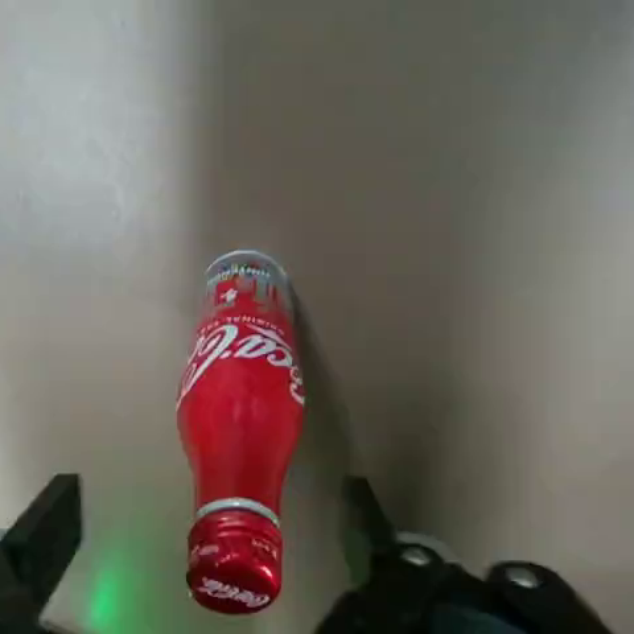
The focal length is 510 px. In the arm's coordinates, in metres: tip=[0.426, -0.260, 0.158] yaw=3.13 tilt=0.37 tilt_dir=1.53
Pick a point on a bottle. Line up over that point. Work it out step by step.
Bottle: at (239, 411)
Where the gripper would land: (219, 435)
Gap right in the picture ≈ 0.007 m
Gap up in the picture ≈ 0.002 m
Picture right, in the arm's axes = (cos(yaw), sin(yaw)) = (cos(3.13), sin(3.13)) = (-1.000, 0.012)
Picture up, in the arm's axes = (-sin(yaw), cos(yaw)) = (-0.012, -1.000)
Move = gap right * picture right + gap up * picture up = 0.007 * (-1.000, 0.012) + 0.002 * (-0.012, -1.000) = (-0.007, -0.002) m
Target = tip + move = (0.426, -0.260) + (-0.007, -0.002) = (0.419, -0.262) m
Distance to move = sqrt((-0.007)^2 + (-0.002)^2) = 0.007 m
Lined up to begin with (within 0.02 m)? 0.007 < 0.02, so yes
